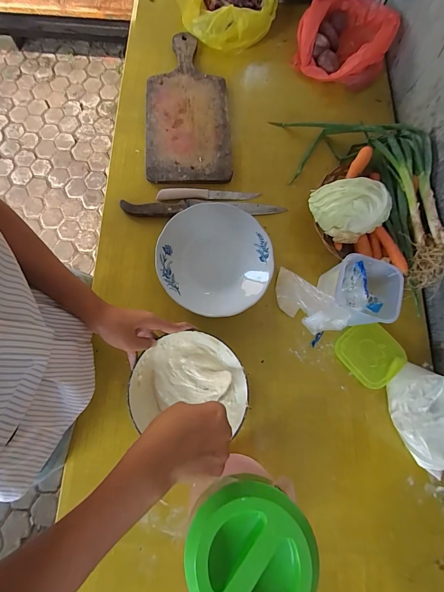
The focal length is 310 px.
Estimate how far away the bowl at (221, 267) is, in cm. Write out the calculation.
Opposite edges: (154, 260), (274, 260)
Real size ≈ 21.0 cm
Size in the image = 274 - 154 = 120 px
Depth = focal length × real size / size in the image = 310 × 21.0 / 120 = 54.2 cm
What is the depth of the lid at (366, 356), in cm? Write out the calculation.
Opposite edges: (345, 329), (393, 377)
Real size ≈ 11.6 cm
Size in the image = √((393 - 345)² + (377 - 329)²) = 68 px
Depth = focal length × real size / size in the image = 310 × 11.6 / 68 = 52.9 cm
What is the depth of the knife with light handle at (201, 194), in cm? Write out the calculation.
Opposite edges: (156, 194), (259, 194)
Real size ≈ 19.7 cm
Size in the image = 259 - 156 = 103 px
Depth = focal length × real size / size in the image = 310 × 19.7 / 103 = 59.3 cm
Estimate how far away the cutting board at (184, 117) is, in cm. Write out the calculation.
Opposite edges: (185, 32), (188, 184)
Real size ≈ 31.7 cm
Size in the image = √((188 - 185)² + (184 - 32)²) = 152 px
Depth = focal length × real size / size in the image = 310 × 31.7 / 152 = 64.7 cm
